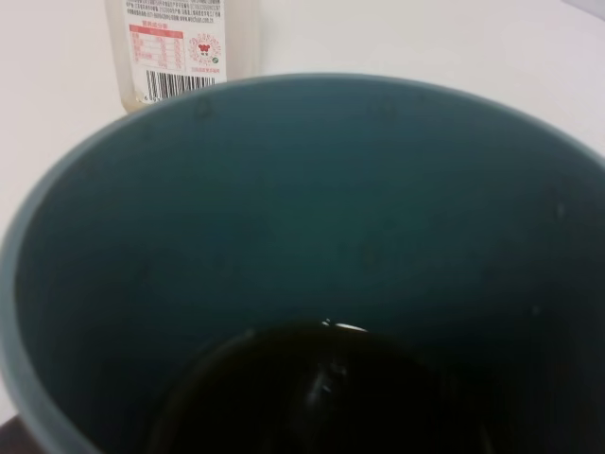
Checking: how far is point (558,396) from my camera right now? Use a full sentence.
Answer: Point (558,396) is at a depth of 10.6 centimeters.
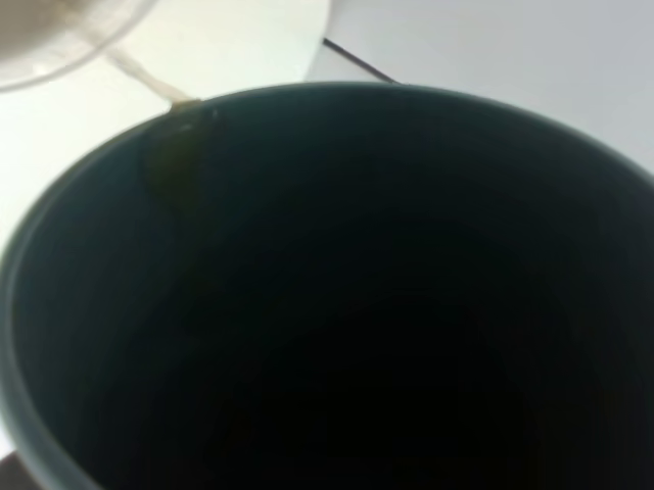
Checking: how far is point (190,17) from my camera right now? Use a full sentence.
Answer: Point (190,17) is at a depth of 24.4 centimeters.
